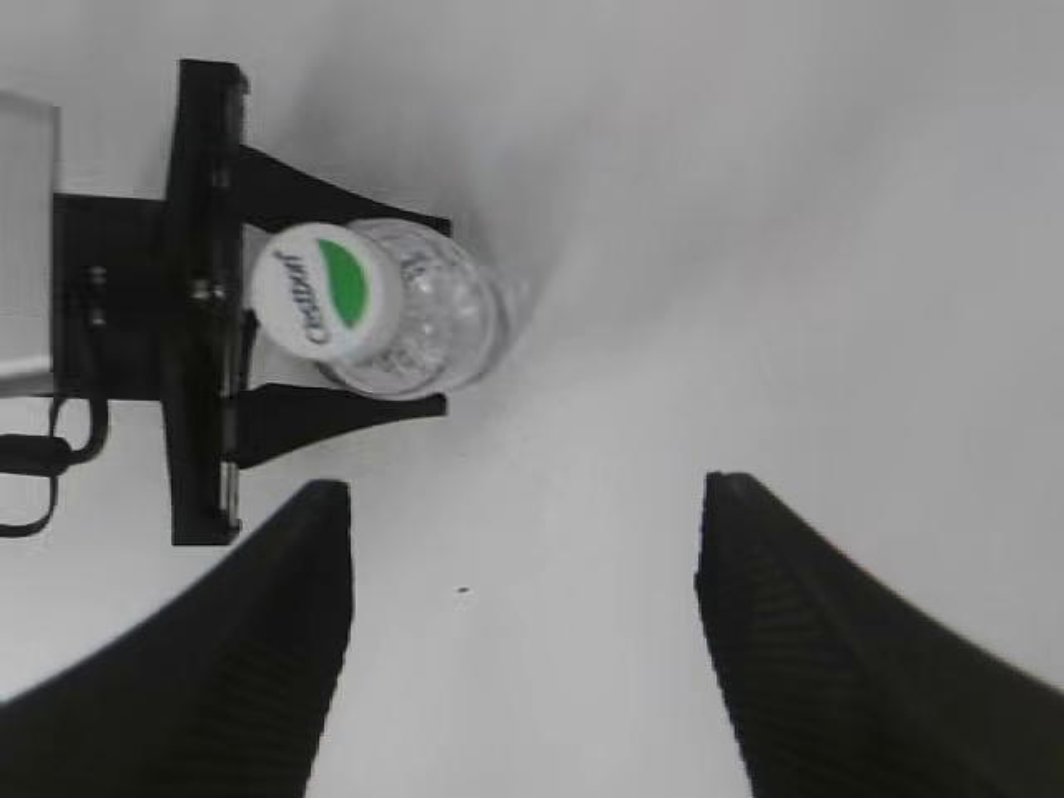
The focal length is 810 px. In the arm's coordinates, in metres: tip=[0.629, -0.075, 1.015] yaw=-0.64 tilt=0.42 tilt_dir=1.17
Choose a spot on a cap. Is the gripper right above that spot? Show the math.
Cap: at (323, 285)
Going straight down, the gripper lands at: (575, 418)
Gap right in the image ≈ -0.051 m
Gap up in the image ≈ 0.043 m
Image right, in the arm's axes = (cos(yaw), sin(yaw)) = (cos(-0.64), sin(-0.64)) = (0.802, -0.597)
Image up, in the arm's axes = (-sin(yaw), cos(yaw)) = (0.597, 0.802)
Move = gap right × image right + gap up × image up = -0.051 × (0.802, -0.597) + 0.043 × (0.597, 0.802) = (-0.015, 0.065) m
Goal = tip + move = (0.629, -0.075) + (-0.015, 0.065) = (0.614, -0.010) m
Distance to move = √((-0.015)² + 0.065²) = 0.067 m
Lined up (within 0.02 m)? 0.067 ≥ 0.02, so no
